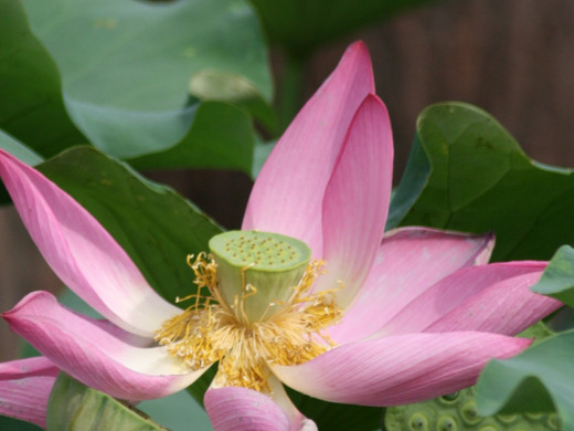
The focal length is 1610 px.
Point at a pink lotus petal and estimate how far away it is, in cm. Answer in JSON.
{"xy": [399, 367], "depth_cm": 62.6}
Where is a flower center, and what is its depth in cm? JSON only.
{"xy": [253, 308], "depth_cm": 71.1}
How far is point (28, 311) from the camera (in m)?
0.62
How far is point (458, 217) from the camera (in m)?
0.80
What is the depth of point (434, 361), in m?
0.62
